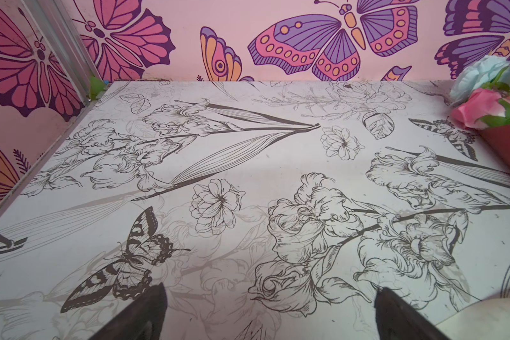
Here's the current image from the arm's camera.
sideways alignment to the bouquet ... Right: 306 millimeters
Image vertical correction to aim the jaws at the bouquet ... Up
fingertip plane to the bouquet ... 230 millimeters
